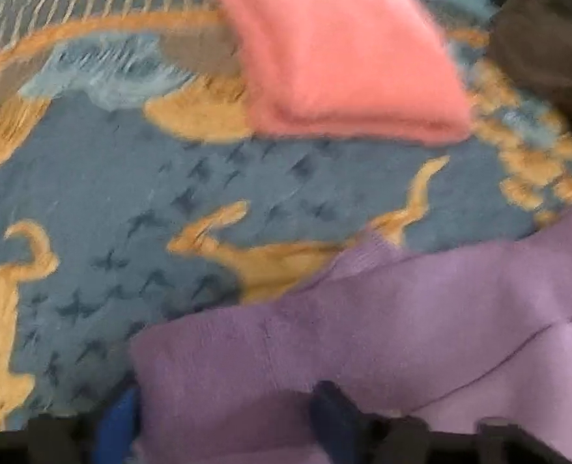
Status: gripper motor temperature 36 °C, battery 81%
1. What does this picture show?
It shows folded cloth items lying on a blue patterned fabric with golden animal shapes, with dark gripper parts at the bottom edge.
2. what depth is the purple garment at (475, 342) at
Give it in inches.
around 7.4in
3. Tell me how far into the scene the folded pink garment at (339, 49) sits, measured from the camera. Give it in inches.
around 10.4in
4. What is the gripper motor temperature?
The gripper motor temperature is 36 °C.
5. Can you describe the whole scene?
A purple piece of cloth lies in the foreground, close to the dark gripper parts along the bottom edge. Behind it are a folded coral-pink cloth and, in the top right corner, something dark brown. They are all on a blue fabric patterned with golden animals and small dark marks.
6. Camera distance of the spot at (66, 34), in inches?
around 12.0in
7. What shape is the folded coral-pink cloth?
It is roughly rectangular with rounded corners.
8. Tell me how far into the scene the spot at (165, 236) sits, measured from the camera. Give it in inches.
around 8.7in
